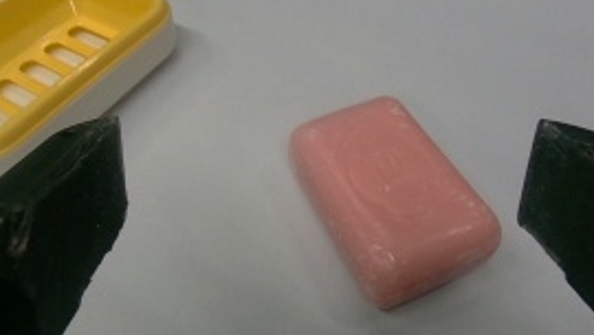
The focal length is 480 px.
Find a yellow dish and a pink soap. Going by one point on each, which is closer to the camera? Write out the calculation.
Yellow dish: pixel (23, 60), depth ≈ 26.2 cm
Pink soap: pixel (394, 195), depth ≈ 17.6 cm
Comparison: 17.6 < 26.2
Answer: pink soap
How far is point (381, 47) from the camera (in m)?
0.275
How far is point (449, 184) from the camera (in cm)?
17.8
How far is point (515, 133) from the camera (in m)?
0.230
